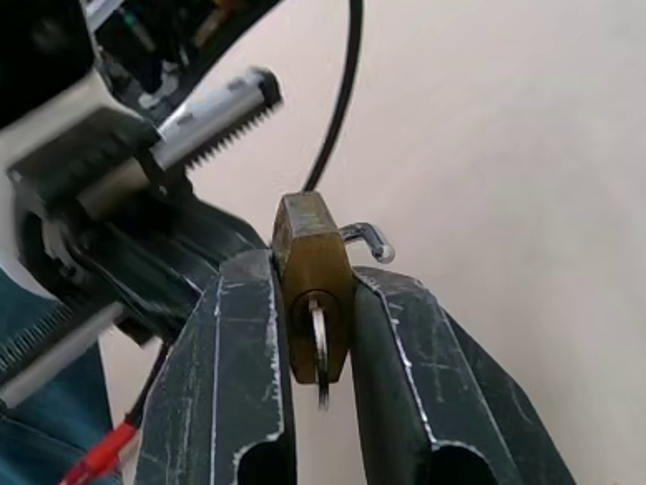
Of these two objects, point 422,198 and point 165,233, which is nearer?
point 165,233

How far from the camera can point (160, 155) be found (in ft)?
0.56

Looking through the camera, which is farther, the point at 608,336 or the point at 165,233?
the point at 608,336

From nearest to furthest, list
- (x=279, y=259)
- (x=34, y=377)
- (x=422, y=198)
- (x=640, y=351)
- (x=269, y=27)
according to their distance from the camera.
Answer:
(x=279, y=259), (x=34, y=377), (x=640, y=351), (x=422, y=198), (x=269, y=27)

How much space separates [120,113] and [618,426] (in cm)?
16.6

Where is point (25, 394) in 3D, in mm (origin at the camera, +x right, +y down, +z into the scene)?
(-77, 39, 162)

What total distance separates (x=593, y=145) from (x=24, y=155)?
21.4 centimetres

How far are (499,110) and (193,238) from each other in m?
0.21

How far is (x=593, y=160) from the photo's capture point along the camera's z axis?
26.6 cm

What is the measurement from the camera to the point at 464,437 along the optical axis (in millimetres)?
64

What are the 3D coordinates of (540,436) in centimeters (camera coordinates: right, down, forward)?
(2.2, 1.9, 6.7)

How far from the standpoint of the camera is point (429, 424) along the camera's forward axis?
0.210 ft

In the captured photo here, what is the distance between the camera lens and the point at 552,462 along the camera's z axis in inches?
2.57

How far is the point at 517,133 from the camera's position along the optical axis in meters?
0.30

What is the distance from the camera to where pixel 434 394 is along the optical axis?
0.07m

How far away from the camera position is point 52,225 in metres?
0.16

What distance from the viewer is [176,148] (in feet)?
0.57

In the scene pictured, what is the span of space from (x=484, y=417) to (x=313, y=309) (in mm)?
32

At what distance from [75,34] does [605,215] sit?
18.9cm

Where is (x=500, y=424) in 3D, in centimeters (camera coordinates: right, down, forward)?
(1.7, 1.8, 6.6)

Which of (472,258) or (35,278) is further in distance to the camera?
(472,258)

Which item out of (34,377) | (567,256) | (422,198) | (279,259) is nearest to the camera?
(279,259)

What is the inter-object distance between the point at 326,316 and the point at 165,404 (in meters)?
0.03
